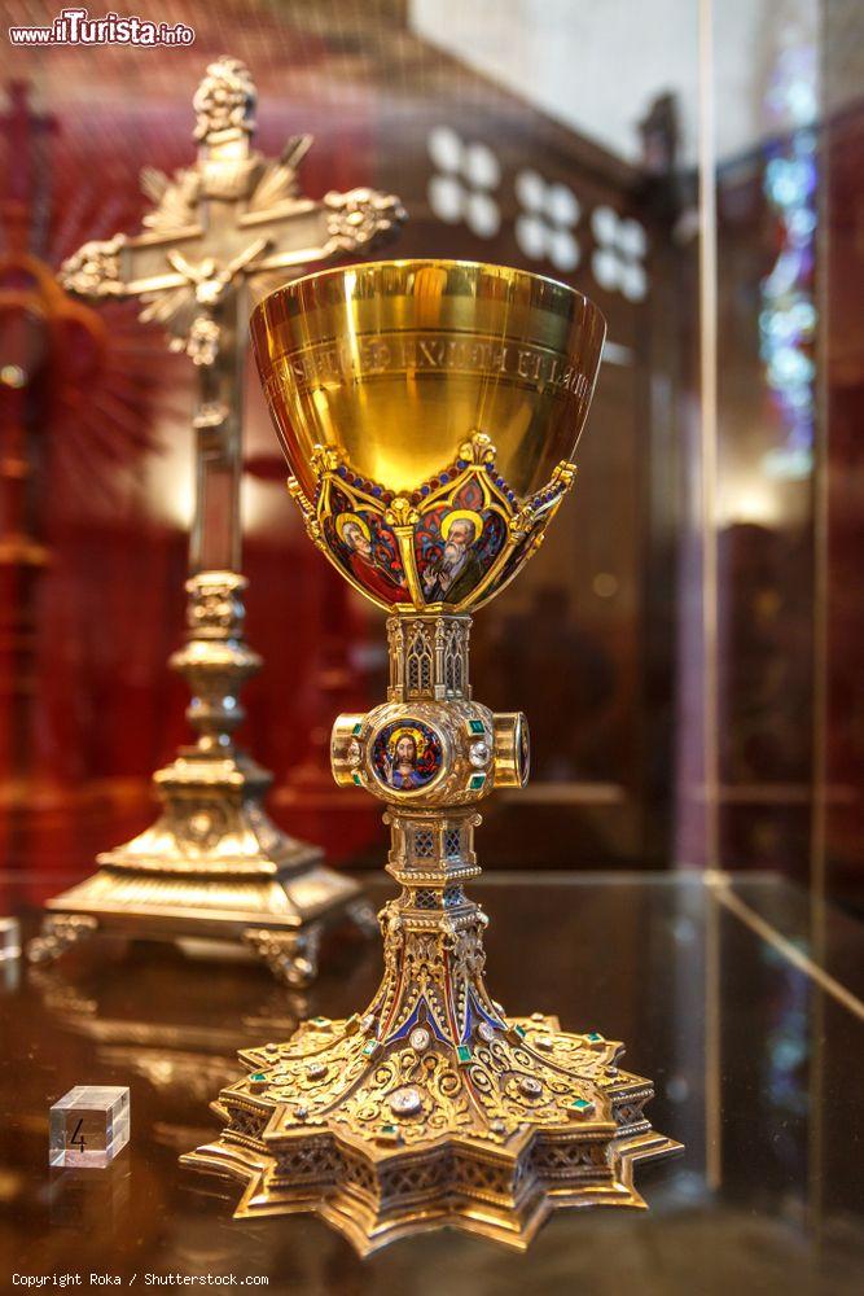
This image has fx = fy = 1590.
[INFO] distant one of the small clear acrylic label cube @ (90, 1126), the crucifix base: crucifix base
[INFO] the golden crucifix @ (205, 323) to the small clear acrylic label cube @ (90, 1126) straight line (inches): 13.1
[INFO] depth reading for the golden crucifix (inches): 24.9
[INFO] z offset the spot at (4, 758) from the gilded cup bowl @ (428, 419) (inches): 15.5
